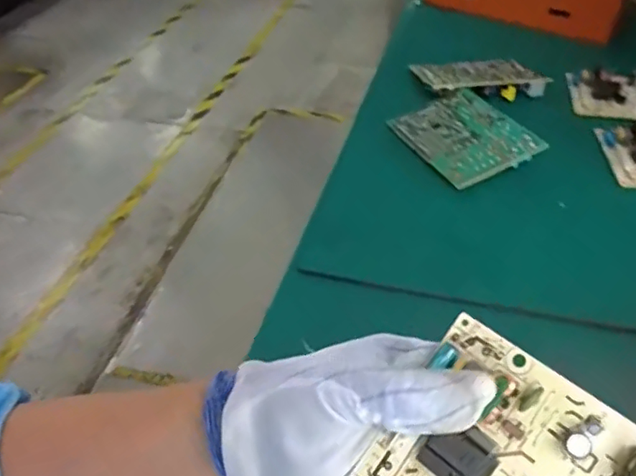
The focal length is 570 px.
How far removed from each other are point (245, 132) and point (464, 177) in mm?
1582

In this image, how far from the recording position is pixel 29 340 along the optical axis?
4.676 ft

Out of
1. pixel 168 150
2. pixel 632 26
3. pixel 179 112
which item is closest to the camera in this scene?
pixel 632 26

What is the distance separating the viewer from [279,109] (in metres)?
2.10

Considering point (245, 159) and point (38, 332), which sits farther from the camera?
point (245, 159)

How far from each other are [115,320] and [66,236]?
0.30 m

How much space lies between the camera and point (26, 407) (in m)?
0.32

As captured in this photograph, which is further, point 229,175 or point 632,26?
point 229,175

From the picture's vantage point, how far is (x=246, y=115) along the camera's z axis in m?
2.09

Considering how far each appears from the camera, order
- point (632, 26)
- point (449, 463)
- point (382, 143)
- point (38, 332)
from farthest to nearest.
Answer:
1. point (38, 332)
2. point (632, 26)
3. point (382, 143)
4. point (449, 463)

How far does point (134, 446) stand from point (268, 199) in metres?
1.56

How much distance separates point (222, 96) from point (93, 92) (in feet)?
1.88

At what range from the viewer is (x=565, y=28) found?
802 millimetres

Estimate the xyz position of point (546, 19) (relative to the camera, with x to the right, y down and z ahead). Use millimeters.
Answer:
(328, -313, 823)

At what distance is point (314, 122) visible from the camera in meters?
2.08

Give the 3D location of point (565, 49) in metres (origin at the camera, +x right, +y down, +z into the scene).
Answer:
(0.347, -0.265, 0.807)

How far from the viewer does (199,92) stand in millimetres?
2394

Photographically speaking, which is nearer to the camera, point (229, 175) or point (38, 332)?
point (38, 332)

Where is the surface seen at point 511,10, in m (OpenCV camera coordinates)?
(0.284, -0.334, 0.843)

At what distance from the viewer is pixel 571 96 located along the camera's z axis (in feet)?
2.20

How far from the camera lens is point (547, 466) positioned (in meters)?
0.24

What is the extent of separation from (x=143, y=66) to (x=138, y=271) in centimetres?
154.2

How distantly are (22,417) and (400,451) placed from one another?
20.5 cm
